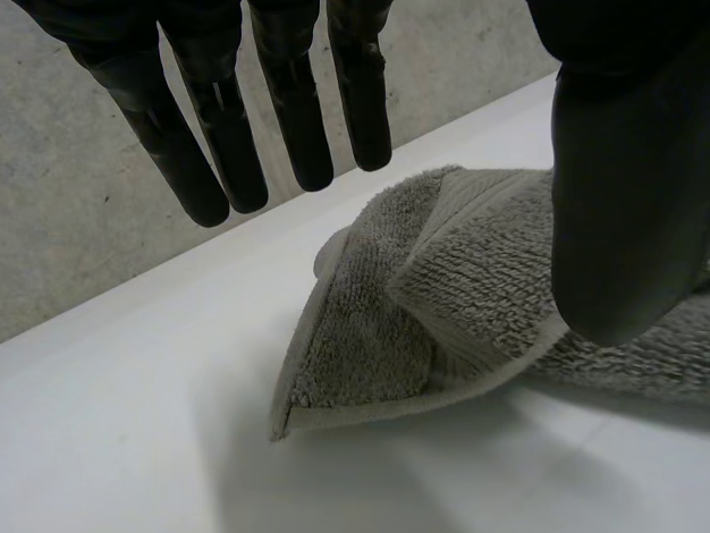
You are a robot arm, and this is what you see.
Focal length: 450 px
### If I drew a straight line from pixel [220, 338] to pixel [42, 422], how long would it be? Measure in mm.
I get 126 millimetres.

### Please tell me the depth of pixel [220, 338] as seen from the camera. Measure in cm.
The depth is 31.2 centimetres.

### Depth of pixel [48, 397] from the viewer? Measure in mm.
It's 324 millimetres away.

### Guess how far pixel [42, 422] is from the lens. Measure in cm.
That's 29.2 centimetres.

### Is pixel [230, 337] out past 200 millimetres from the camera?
yes

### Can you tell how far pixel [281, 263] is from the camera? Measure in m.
About 0.408 metres from the camera.

